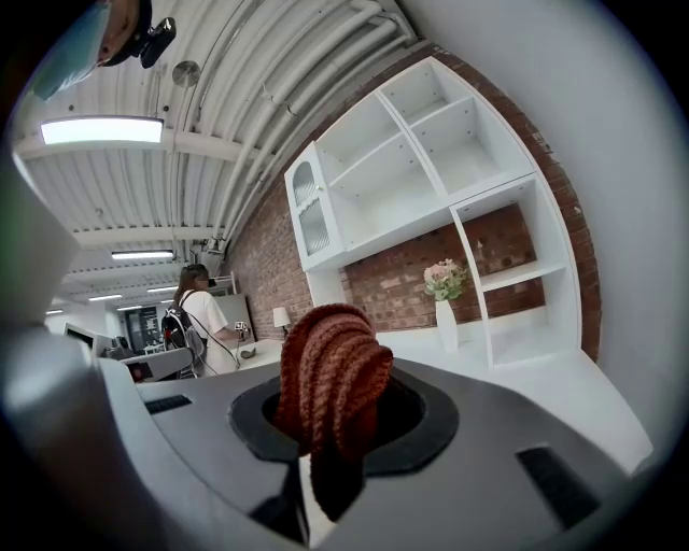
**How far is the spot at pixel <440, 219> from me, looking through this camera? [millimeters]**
Approx. 523 mm

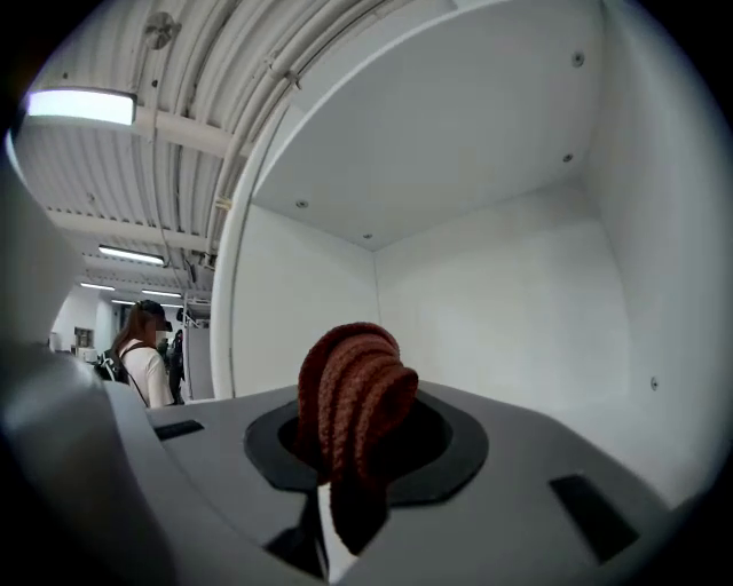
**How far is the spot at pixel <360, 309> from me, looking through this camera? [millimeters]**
Approx. 290 mm

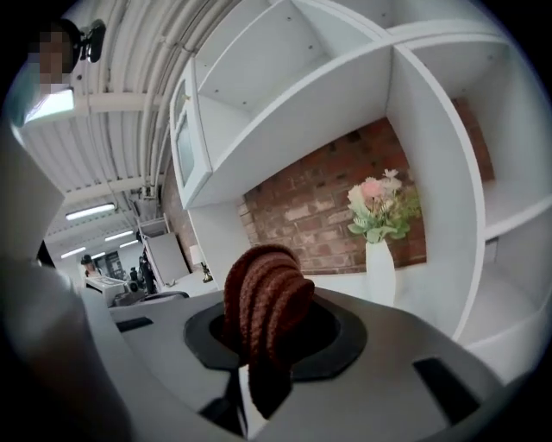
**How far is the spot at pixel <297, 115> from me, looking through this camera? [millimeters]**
Approx. 194 mm

